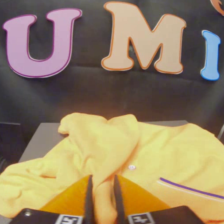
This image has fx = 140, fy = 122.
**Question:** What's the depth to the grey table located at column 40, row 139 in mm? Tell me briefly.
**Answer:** Approximately 242 mm.

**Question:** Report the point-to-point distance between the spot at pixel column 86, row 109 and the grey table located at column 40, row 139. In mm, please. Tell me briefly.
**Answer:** Just about 295 mm.

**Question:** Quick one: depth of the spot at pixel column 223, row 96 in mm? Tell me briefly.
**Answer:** 601 mm.

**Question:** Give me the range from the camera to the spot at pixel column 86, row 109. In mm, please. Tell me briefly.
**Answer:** 526 mm from the camera.

